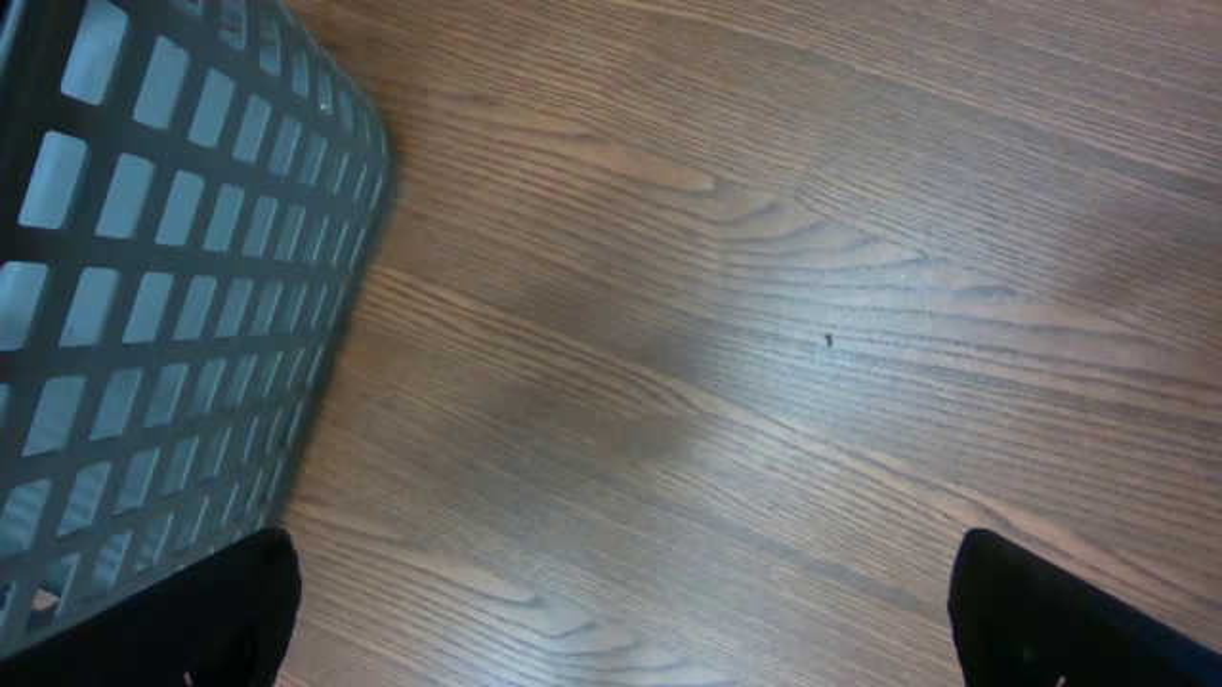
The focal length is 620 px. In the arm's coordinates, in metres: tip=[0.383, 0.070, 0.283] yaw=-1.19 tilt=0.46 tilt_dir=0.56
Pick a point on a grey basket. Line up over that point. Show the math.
Grey basket: pixel (197, 165)
Where the gripper would land: (651, 397)
Offset right in the picture: about -0.159 m
Offset up in the picture: about 0.096 m
Picture right, in the arm's axes = (cos(yaw), sin(yaw)) = (cos(-1.19), sin(-1.19)) = (0.372, -0.928)
Picture up, in the arm's axes = (-sin(yaw), cos(yaw)) = (0.928, 0.372)
Move = offset right * picture right + offset up * picture up = -0.159 * (0.372, -0.928) + 0.096 * (0.928, 0.372) = (0.030, 0.183) m
New position = tip + move = (0.383, 0.070) + (0.030, 0.183) = (0.413, 0.253) m
Distance to move = sqrt(0.030^2 + 0.183^2) = 0.185 m
Lined up already (within 0.02 m)? 0.185 >= 0.02, so no
